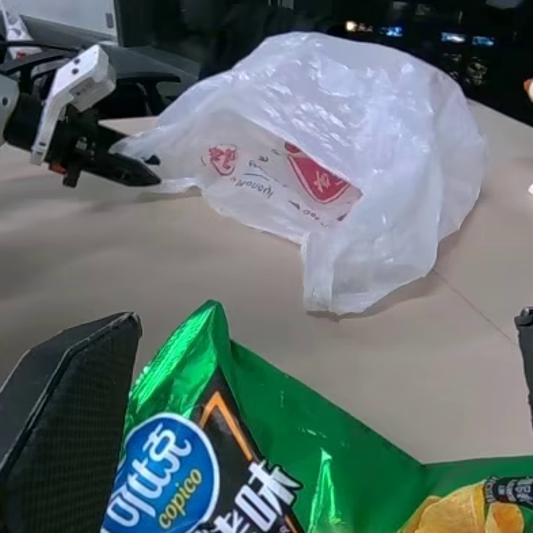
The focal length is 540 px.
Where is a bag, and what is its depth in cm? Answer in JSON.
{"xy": [341, 147], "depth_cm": 42.9}
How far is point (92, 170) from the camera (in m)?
0.51
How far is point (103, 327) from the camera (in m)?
0.09
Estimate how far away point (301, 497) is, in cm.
19.4
